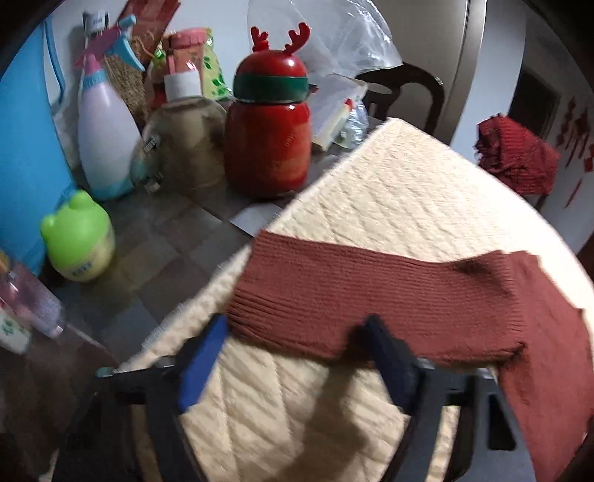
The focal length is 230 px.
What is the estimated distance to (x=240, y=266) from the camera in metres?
0.145

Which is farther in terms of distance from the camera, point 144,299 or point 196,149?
point 196,149

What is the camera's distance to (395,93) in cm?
50.3

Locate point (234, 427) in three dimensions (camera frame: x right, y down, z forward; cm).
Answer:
(-2.8, 8.2, 8.5)

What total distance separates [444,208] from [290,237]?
0.643 ft

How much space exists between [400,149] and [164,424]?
404 millimetres

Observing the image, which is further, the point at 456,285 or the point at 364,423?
the point at 456,285

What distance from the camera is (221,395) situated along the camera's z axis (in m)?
0.093

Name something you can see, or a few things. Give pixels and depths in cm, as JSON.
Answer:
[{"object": "cream quilted tabletop", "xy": [389, 208], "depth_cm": 20.3}, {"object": "red antlered jar", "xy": [269, 145], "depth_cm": 18.1}]

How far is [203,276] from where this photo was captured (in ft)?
0.473

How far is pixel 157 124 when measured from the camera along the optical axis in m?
0.177

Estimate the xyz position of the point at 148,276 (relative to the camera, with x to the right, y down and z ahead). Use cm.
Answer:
(-10.3, 1.5, 14.0)

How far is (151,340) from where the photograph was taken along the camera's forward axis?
111 millimetres

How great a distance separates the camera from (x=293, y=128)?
0.570ft

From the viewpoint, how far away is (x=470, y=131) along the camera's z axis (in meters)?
0.807

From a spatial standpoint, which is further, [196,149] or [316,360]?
[196,149]

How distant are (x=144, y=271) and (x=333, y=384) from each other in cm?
14.5

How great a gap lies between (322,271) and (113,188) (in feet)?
0.715
